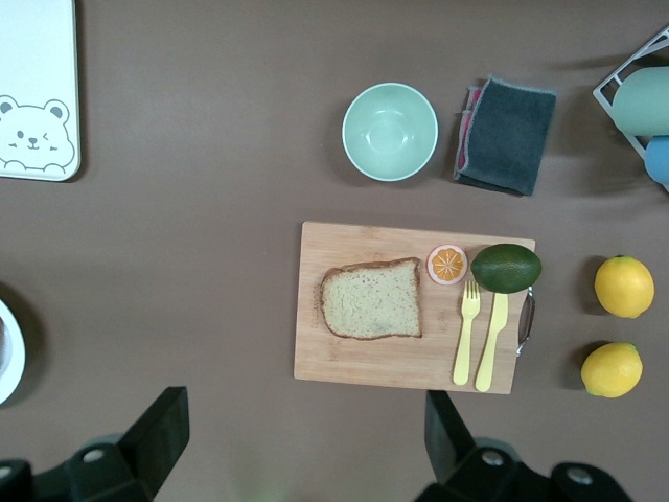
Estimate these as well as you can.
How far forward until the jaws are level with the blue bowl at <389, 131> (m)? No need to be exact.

About 0.40 metres.

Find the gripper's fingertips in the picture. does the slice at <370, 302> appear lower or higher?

The slice at <370, 302> is higher in the picture.

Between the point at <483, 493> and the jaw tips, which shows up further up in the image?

In the image, the jaw tips appear further up.

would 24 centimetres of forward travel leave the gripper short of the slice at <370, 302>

Yes

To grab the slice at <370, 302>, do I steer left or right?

right

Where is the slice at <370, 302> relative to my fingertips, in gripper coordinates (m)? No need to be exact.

You'd move 0.06 metres to the right, 0.06 metres down and 0.40 metres forward.

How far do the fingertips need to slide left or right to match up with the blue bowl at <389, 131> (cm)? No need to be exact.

Probably 8 centimetres to the right.

